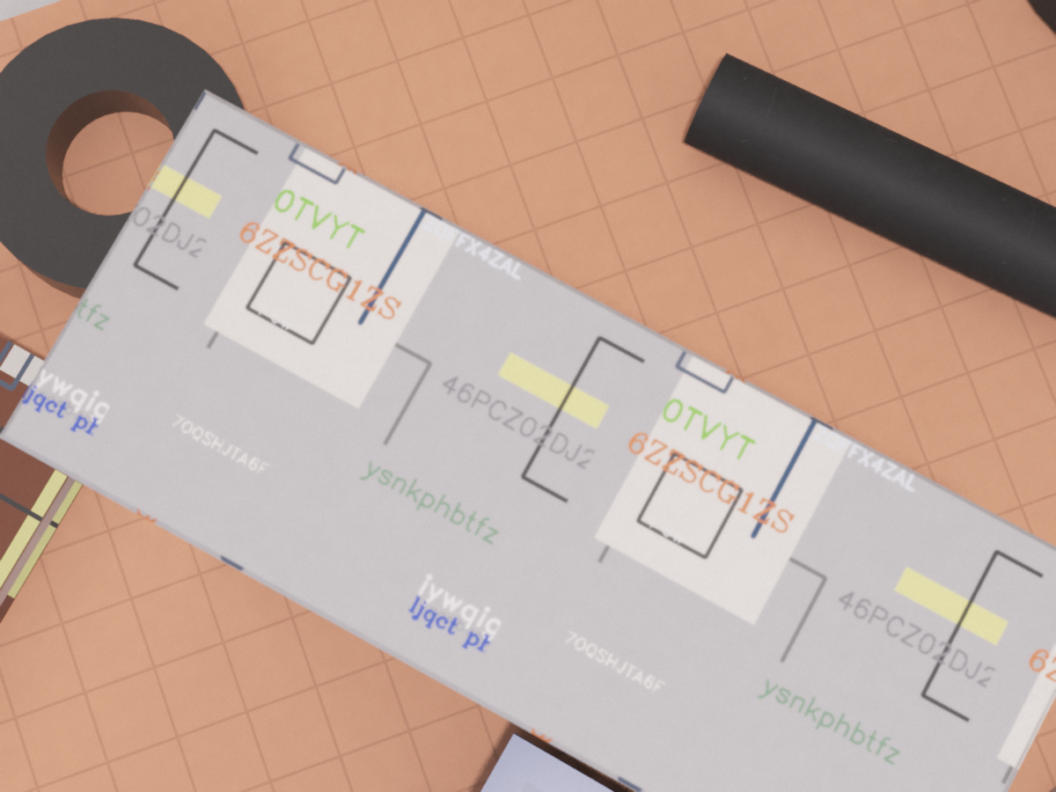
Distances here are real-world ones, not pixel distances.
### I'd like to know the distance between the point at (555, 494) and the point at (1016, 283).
23cm

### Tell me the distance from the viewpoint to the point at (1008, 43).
55cm

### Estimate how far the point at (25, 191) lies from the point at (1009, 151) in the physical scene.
25cm

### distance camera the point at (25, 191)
52cm

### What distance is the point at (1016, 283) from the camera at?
52cm

